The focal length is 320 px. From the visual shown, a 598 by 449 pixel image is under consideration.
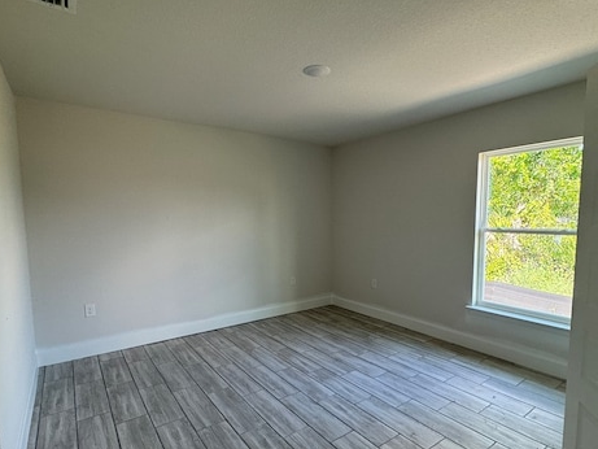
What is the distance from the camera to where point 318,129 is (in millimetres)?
3895

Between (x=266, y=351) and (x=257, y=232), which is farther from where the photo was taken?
(x=257, y=232)

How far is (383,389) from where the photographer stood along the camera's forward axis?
2.42 meters

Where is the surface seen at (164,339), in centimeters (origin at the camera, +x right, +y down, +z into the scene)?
(-147, 127, 348)

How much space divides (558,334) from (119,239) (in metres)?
4.08

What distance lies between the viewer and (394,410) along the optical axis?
215cm

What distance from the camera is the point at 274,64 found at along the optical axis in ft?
7.39

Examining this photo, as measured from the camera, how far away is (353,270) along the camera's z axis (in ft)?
14.9

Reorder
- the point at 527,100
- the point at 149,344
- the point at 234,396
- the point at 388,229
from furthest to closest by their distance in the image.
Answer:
the point at 388,229 > the point at 149,344 > the point at 527,100 > the point at 234,396

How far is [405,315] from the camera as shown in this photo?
3.80 meters

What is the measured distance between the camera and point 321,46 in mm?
2023

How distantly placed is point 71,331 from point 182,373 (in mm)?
1206

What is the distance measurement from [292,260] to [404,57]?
9.69 feet

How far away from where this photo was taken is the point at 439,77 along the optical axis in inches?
96.2

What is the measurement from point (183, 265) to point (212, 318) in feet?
2.40

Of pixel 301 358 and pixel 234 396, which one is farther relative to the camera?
pixel 301 358

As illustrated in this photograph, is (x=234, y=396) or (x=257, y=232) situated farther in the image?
(x=257, y=232)

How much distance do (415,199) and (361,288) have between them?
1.46 metres

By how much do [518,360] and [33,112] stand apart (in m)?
4.80

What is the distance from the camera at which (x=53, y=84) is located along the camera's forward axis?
8.62 feet

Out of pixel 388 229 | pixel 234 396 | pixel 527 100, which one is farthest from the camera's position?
pixel 388 229

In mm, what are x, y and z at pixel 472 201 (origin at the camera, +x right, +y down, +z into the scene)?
(1732, -209, 3188)

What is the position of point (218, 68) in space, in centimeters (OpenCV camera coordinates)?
(-55, -105, 232)
